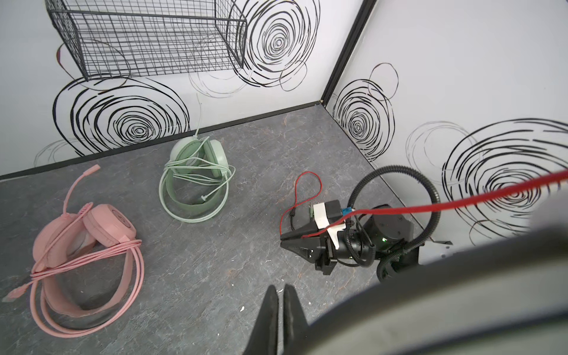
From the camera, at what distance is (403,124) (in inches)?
27.77

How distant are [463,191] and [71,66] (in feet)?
3.505

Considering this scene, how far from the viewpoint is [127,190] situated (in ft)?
1.762

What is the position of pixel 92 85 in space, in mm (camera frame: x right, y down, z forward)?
(-457, -215, 478)

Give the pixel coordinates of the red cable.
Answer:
(490,197)

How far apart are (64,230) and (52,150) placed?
0.299m

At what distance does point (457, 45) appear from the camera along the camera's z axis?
0.528m

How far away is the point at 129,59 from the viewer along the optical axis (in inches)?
18.73

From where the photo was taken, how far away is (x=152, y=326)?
0.412 meters

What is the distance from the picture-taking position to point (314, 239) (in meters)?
0.378

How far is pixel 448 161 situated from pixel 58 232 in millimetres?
987

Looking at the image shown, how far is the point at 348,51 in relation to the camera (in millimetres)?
777

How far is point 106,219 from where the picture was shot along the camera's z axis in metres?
0.403

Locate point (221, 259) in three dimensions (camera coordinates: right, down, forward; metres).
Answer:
(-0.154, 0.187, 0.505)

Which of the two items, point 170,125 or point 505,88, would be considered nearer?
point 505,88

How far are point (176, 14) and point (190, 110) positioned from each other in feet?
0.858

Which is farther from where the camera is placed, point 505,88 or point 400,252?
point 505,88

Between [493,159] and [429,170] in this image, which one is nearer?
[493,159]
